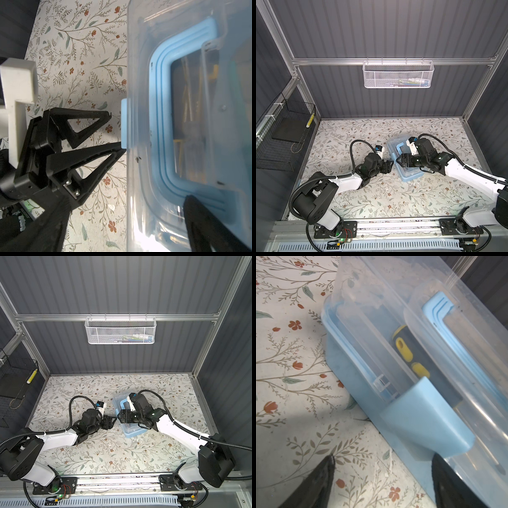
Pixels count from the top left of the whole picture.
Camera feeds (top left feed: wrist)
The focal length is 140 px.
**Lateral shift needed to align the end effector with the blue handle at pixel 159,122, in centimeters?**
2.7 cm to the right

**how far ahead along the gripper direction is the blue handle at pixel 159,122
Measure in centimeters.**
3.8 cm

